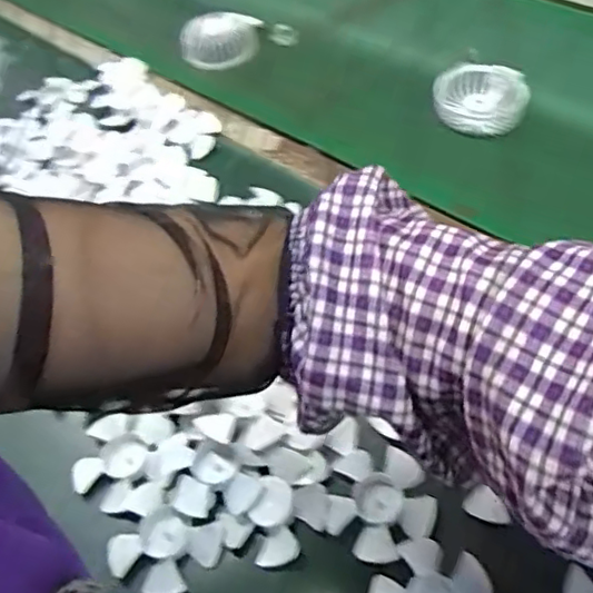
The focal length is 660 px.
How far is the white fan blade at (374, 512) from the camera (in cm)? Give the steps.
Edge pixels: (387, 445), (387, 565)
Physical span ≈ 7.8 cm
Span in the image = 565 - 445 = 120 px
Distance from the camera = focal length · physical span / span in the image = 660 · 7.8 / 120 = 42.9 cm
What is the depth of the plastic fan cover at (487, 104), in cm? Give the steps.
Edge pixels: (432, 99), (530, 99)
Physical span ≈ 10.5 cm
Span in the image = 530 - 432 = 98 px
Distance from the camera = focal length · physical span / span in the image = 660 · 10.5 / 98 = 70.7 cm
